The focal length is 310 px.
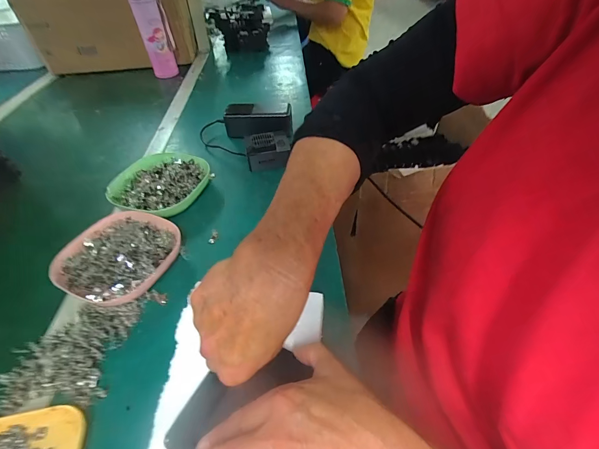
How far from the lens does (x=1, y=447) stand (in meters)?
0.273

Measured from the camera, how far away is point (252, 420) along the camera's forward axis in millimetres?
232

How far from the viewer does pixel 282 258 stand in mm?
210

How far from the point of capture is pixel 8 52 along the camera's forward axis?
0.909 m

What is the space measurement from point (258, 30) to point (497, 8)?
99.4 cm

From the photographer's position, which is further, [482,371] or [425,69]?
[425,69]

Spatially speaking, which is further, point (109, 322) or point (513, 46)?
point (109, 322)

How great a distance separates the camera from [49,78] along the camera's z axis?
962mm

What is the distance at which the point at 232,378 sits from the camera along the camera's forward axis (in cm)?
22.0

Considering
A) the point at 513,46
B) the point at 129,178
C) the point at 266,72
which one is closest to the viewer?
the point at 513,46

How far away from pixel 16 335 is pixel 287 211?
0.397 m

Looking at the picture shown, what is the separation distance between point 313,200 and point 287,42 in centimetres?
102.3

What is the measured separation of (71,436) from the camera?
0.916 feet

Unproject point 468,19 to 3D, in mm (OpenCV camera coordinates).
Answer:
(116, -141, 216)

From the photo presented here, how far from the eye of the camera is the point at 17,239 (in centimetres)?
47.5

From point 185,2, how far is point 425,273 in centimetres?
93.8

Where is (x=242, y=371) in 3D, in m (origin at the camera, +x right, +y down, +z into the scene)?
(-0.040, 0.103, 0.220)

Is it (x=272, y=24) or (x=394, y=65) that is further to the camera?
(x=272, y=24)

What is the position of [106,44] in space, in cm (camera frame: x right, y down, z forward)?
(-52.5, -48.9, 85.5)

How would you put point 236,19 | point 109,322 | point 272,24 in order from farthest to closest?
1. point 272,24
2. point 236,19
3. point 109,322

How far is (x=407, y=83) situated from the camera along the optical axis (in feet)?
0.991

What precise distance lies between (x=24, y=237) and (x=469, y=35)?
0.617 metres
